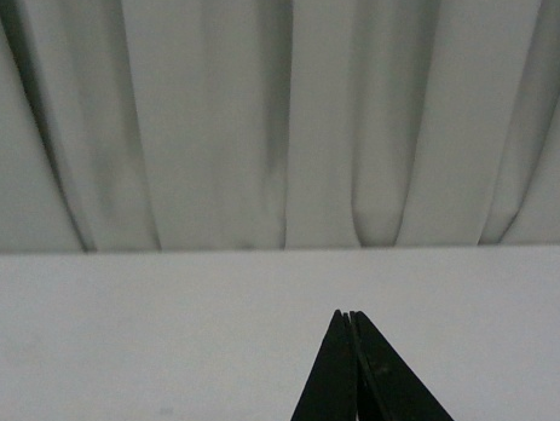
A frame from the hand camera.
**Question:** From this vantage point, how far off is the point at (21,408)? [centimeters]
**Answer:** ~38.9 centimeters.

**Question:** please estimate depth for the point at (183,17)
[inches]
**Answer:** ~15.7 inches.

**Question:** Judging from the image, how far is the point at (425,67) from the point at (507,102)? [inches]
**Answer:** ~3.2 inches.

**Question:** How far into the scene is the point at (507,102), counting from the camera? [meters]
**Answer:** ~0.432 meters.

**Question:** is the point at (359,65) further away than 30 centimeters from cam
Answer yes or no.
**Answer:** Yes.

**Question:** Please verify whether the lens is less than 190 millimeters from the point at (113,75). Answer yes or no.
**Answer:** No.

